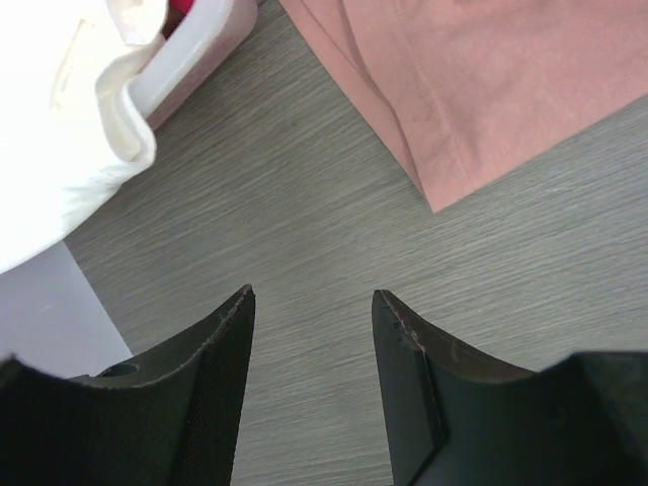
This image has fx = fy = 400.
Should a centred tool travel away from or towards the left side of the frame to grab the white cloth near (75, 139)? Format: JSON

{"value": "towards"}

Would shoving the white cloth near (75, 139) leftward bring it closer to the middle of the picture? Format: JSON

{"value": "no"}

